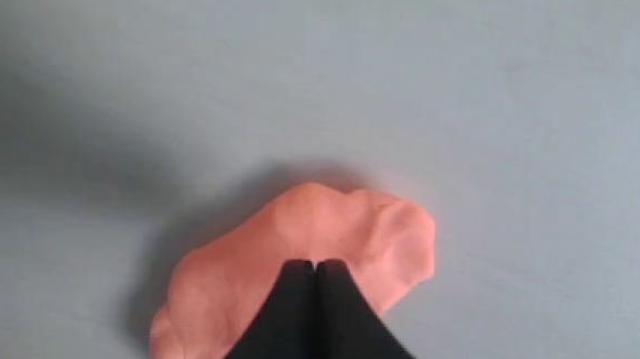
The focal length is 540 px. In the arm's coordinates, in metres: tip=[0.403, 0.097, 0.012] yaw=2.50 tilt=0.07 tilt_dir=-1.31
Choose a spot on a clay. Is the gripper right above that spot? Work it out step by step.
Clay: pixel (379, 231)
Spot straight below the gripper: (319, 256)
Gap right in the image ≈ 0.015 m
Gap up in the image ≈ 0.007 m
Image right, in the arm's axes = (cos(yaw), sin(yaw)) = (cos(2.50), sin(2.50)) = (-0.801, 0.598)
Image up, in the arm's axes = (-sin(yaw), cos(yaw)) = (-0.598, -0.801)
Move = gap right × image right + gap up × image up = 0.015 × (-0.801, 0.598) + 0.007 × (-0.598, -0.801) = (-0.016, 0.003) m
Target = tip + move = (0.403, 0.097) + (-0.016, 0.003) = (0.387, 0.100) m
Distance to move = √((-0.016)² + 0.003²) = 0.016 m
Lined up (within 0.02 m)? 0.016 < 0.02, so yes
